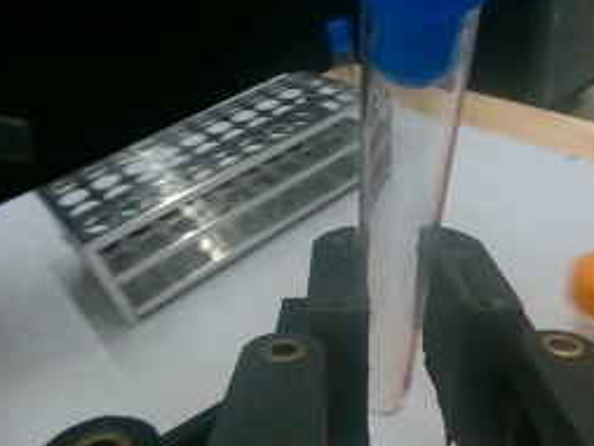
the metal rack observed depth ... 0.325m
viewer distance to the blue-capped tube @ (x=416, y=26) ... 0.055m
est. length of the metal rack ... 0.231m
